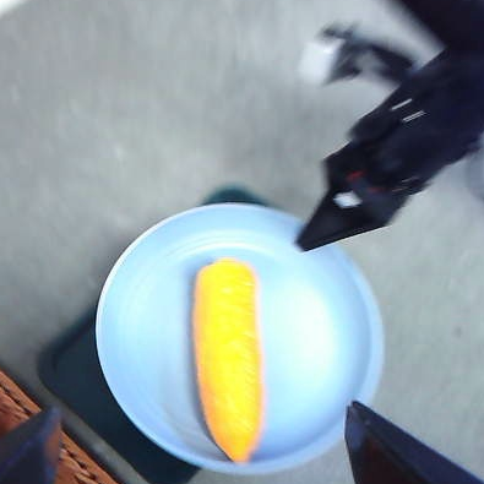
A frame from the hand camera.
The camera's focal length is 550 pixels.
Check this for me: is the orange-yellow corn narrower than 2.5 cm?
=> no
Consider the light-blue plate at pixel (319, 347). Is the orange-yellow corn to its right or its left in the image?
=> left
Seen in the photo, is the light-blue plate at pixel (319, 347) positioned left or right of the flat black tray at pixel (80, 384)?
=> right
